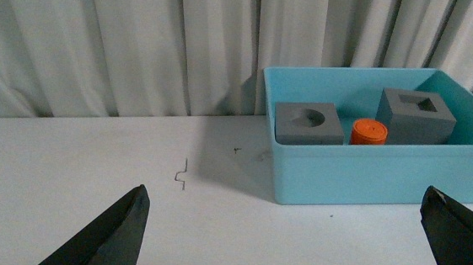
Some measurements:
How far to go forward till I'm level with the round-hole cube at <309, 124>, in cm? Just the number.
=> 33.1
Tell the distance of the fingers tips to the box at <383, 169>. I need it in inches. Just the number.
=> 13.7
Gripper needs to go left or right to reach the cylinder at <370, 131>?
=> right
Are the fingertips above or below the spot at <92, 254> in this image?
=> above
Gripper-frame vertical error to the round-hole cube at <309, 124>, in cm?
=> down by 17.4
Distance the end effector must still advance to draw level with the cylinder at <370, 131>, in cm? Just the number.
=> 31.5
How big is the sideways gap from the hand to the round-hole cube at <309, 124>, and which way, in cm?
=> right by 7.8
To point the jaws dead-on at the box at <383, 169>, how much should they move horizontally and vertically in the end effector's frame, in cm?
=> right by 15.7, down by 18.9
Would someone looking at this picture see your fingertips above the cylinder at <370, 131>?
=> no
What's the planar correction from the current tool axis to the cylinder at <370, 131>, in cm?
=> right by 16.1, down by 17.7
